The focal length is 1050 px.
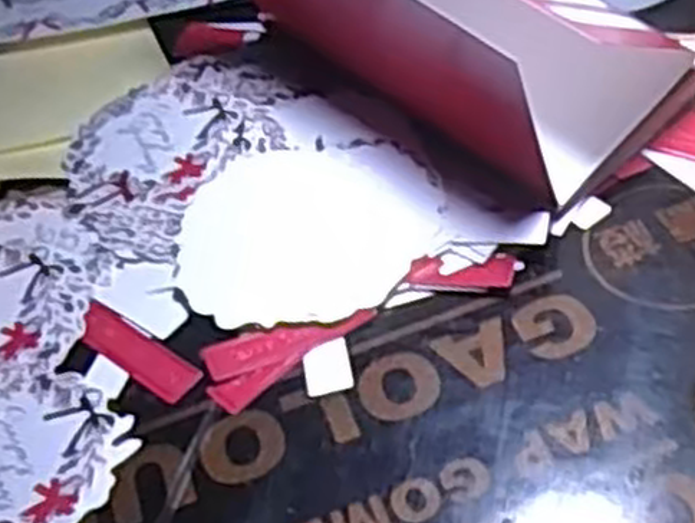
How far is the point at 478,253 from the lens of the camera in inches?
15.00

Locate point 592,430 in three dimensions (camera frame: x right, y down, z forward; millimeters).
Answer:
(78, 54, 328)

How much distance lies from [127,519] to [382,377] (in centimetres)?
9.2

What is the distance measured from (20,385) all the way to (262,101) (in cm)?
15.2

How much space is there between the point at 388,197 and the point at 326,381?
3.12 inches

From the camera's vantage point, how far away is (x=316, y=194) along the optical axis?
15.99 inches

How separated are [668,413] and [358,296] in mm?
116

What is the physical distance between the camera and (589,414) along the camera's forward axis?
0.33 metres

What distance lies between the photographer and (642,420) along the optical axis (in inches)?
12.89

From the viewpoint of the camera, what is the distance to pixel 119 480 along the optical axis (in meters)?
0.35

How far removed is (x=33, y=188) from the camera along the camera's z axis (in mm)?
461

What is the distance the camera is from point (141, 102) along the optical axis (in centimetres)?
46.3

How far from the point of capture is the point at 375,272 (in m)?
0.38

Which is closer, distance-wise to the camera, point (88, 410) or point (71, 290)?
point (88, 410)

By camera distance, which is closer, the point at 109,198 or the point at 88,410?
the point at 88,410

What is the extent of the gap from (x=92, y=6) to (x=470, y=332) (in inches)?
11.29

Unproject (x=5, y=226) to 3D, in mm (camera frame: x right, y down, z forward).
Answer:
(-133, -14, 439)

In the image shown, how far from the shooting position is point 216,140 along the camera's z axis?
436 mm

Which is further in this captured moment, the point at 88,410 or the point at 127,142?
the point at 127,142

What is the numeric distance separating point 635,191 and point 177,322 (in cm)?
17.9

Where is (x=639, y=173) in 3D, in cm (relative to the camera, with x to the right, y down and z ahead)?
(11.6, -3.5, 40.6)
